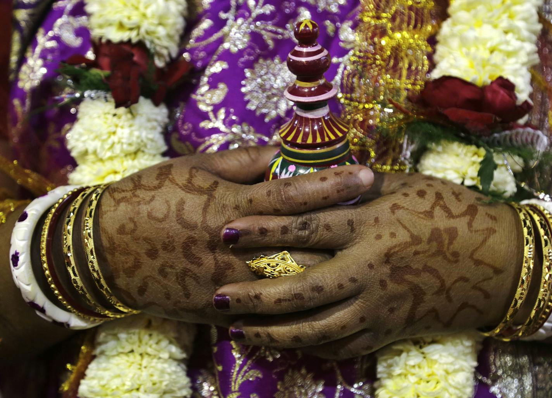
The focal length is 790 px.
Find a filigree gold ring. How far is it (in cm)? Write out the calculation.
Position in the image: (275, 265)
Opposite edges: (247, 264), (306, 267)
Size in the image = √((306 - 247)² + (267 - 264)²) = 59 px
Physical size ≈ 3.0 cm
Depth = focal length · physical size / size in the image = 790 · 3.0 / 59 = 40.2 cm
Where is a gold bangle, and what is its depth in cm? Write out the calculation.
Position in the image: (52, 272)
Opposite edges: (48, 212), (71, 312)
Size in the image = √((71 - 48)² + (312 - 212)²) = 103 px
Physical size ≈ 5.5 cm
Depth = focal length · physical size / size in the image = 790 · 5.5 / 103 = 42.2 cm
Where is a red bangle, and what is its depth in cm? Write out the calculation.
Position in the image: (50, 260)
Opposite edges: (52, 208), (71, 311)
Size in the image = √((71 - 52)² + (311 - 208)²) = 105 px
Physical size ≈ 5.6 cm
Depth = focal length · physical size / size in the image = 790 · 5.6 / 105 = 42.1 cm
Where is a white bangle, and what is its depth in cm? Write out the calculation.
Position in the image: (26, 265)
Opposite edges: (28, 205), (50, 321)
Size in the image = √((50 - 28)² + (321 - 205)²) = 118 px
Physical size ≈ 6.3 cm
Depth = focal length · physical size / size in the image = 790 · 6.3 / 118 = 42.2 cm
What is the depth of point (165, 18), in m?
0.499
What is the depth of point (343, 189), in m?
0.395
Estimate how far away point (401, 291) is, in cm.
40.8
